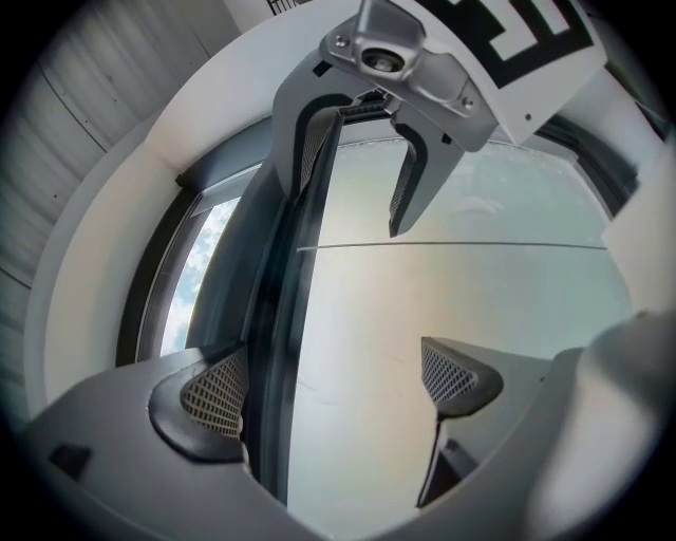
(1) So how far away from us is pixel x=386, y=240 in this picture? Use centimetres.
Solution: 20.0 cm
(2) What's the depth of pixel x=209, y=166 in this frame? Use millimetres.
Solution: 443 mm
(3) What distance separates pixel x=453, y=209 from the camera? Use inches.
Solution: 7.5 in
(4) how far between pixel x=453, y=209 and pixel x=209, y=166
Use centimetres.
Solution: 75.6 cm
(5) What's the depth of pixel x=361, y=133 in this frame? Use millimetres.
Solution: 307 mm
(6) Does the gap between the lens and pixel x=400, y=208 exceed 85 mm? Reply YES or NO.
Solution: YES
